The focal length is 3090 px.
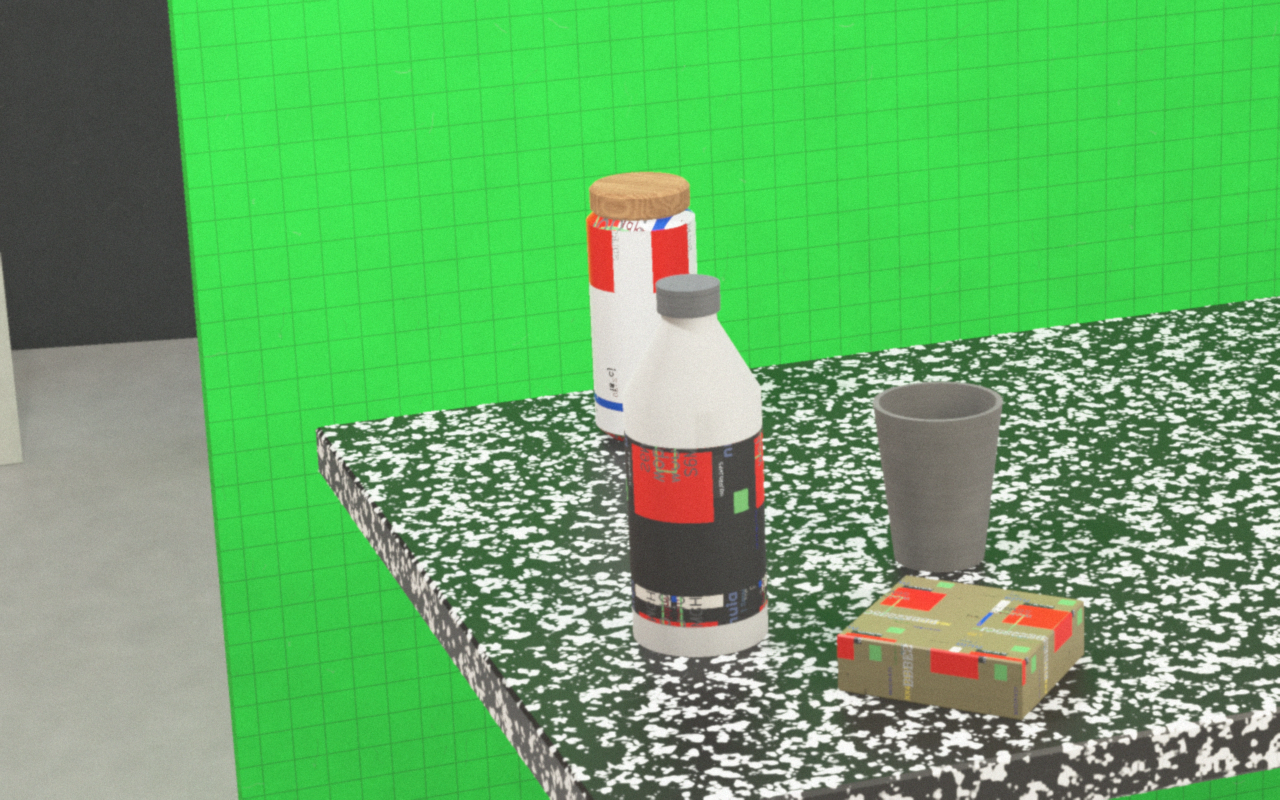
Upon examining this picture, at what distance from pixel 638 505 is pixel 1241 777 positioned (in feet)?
3.914

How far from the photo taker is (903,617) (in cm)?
142.7

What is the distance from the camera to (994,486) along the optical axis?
1676mm

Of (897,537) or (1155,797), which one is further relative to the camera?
(1155,797)

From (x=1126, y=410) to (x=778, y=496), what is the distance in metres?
0.242

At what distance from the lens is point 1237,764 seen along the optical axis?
4.534 feet

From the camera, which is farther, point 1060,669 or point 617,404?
point 617,404

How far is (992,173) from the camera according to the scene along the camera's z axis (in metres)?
2.290

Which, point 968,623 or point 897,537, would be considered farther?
point 897,537

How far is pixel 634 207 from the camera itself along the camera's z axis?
172.3 centimetres

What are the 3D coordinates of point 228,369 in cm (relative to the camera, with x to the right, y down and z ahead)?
(-28.6, -2.1, 215.1)

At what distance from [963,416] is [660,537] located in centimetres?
20.9

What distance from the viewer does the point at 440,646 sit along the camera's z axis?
2.260 metres

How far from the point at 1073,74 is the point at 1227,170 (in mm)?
156

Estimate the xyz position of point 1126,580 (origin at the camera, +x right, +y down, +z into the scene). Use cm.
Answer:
(24.2, 9.0, 153.6)

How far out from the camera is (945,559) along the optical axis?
1554 millimetres

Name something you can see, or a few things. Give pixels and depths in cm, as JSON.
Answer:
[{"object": "bottle", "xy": [695, 482], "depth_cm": 143.8}, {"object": "cup", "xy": [938, 470], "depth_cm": 153.3}]

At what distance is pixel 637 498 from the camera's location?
1.456m
